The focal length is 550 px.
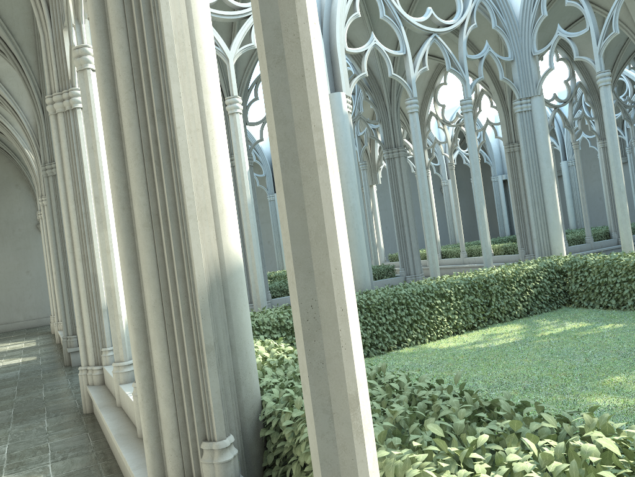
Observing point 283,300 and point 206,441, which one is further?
point 283,300

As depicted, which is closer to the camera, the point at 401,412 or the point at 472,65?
the point at 401,412

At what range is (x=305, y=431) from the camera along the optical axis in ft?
8.20

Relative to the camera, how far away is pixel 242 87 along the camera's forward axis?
13.0 m

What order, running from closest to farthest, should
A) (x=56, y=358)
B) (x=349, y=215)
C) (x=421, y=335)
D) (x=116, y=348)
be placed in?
(x=116, y=348)
(x=421, y=335)
(x=349, y=215)
(x=56, y=358)

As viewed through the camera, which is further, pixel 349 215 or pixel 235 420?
pixel 349 215

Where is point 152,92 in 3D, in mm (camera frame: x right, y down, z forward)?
(-853, -751, 2840)

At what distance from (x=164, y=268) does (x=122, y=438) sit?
2343 mm

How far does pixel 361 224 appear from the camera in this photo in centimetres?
870

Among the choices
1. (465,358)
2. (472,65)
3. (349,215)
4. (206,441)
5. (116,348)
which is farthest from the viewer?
(472,65)

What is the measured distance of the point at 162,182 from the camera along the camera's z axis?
2.85 metres

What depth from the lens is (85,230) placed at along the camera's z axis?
272 inches

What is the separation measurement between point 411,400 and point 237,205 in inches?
408

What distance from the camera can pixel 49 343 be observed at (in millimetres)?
15377

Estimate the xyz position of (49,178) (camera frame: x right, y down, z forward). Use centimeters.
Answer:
(-540, -121, 1108)

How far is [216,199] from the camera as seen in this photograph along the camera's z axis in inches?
120

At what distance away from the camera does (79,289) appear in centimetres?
701

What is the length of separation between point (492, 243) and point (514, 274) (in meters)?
18.2

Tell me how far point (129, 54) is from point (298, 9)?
1.68m

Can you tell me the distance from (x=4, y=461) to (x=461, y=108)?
888cm

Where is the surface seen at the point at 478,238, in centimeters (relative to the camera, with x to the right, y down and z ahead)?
(970, -2, 3314)

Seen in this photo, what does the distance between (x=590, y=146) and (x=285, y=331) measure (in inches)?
858

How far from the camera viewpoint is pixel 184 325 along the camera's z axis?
280 centimetres
